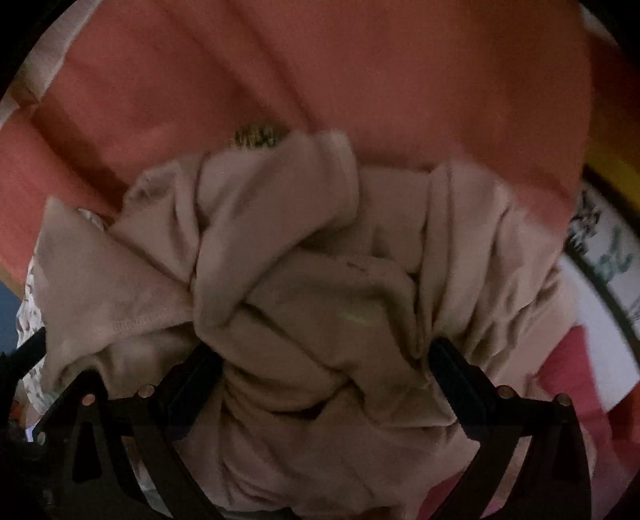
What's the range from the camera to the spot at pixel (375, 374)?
It's 10.0cm away.
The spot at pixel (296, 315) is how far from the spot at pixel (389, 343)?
Close to 4.2cm.
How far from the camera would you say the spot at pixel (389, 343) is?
About 10.2cm.
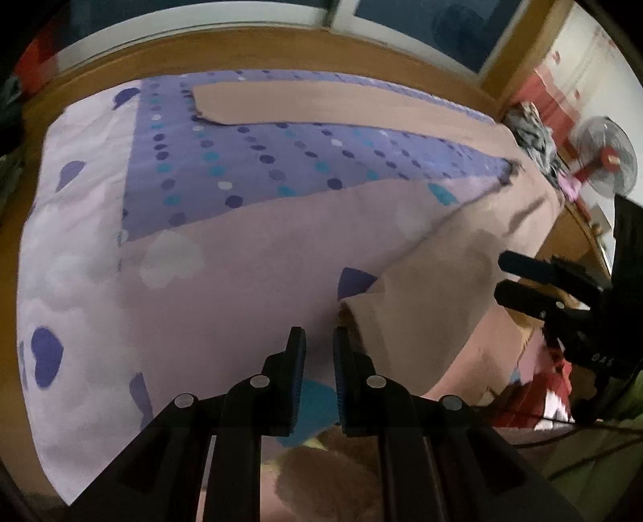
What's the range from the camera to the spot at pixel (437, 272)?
It's 18.1cm away.
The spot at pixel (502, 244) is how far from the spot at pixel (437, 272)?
Close to 13.5cm.
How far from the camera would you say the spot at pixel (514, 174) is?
About 35.7cm.
